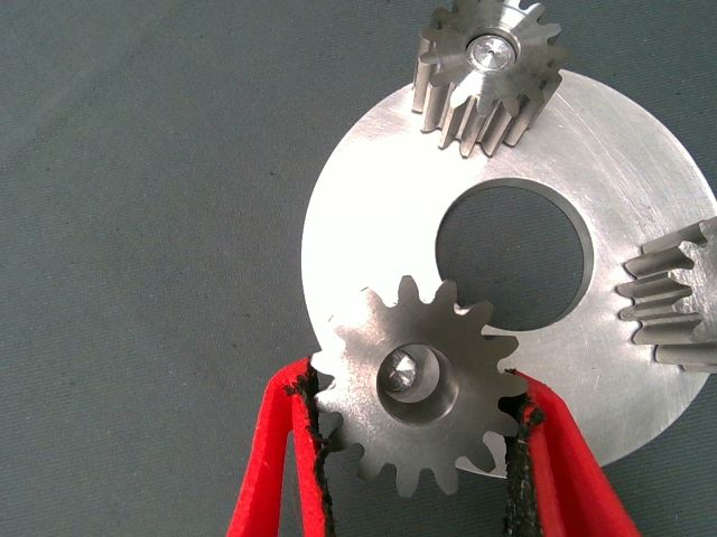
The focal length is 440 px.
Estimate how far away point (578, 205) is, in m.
0.142
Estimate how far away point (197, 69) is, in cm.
15.9
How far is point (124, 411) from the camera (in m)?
0.139
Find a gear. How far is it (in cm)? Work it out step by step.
Pixel: (489, 64)
Endpoints: (415, 78), (560, 78)
Apparent span = 560 - 415 = 145 px
True span ≈ 4.1 cm
Depth = focal length × true span / apparent span = 440 × 4.1 / 145 = 12.4 cm
